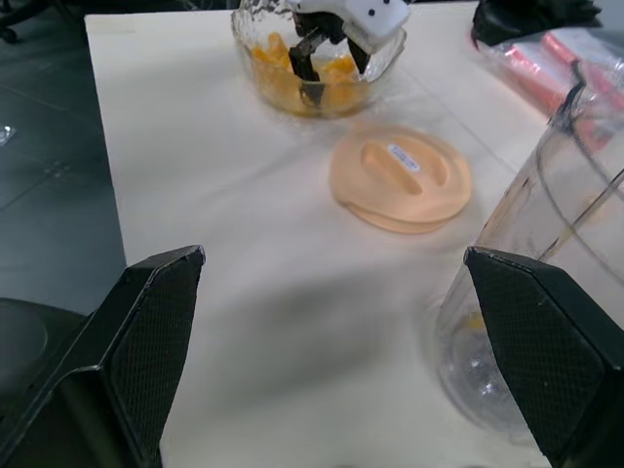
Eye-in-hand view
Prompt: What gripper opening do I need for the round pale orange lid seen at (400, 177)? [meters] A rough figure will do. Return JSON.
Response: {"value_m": 0.12}

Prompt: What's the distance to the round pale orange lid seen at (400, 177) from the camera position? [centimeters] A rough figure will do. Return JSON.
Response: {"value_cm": 34}

